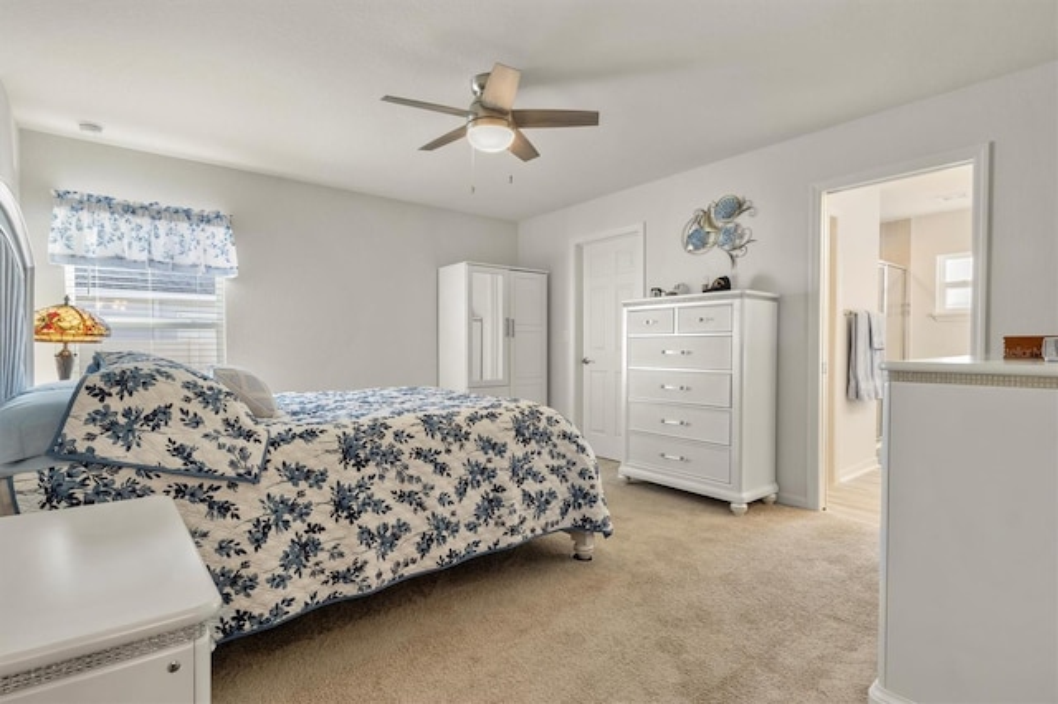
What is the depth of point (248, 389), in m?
2.291
